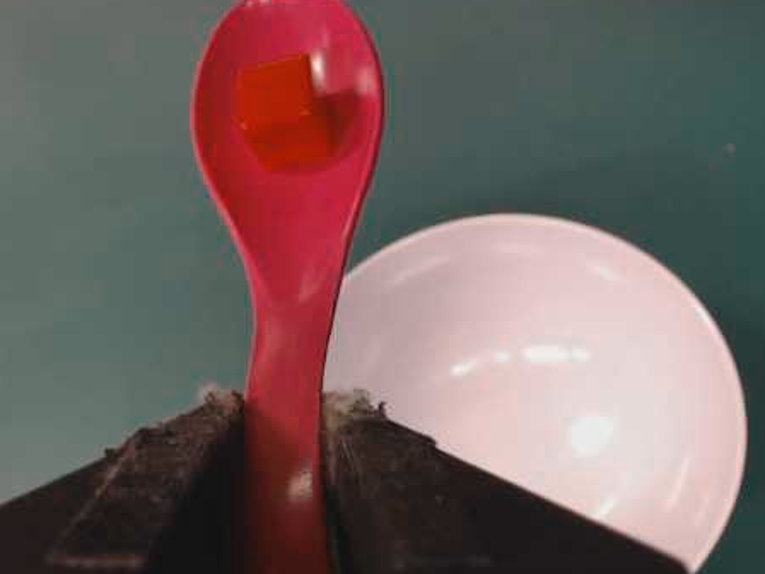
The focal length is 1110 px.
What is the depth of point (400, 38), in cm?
51.8
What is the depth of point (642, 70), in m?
0.48
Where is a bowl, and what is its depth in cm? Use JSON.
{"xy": [528, 340], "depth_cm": 42.2}
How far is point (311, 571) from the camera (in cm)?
15.3
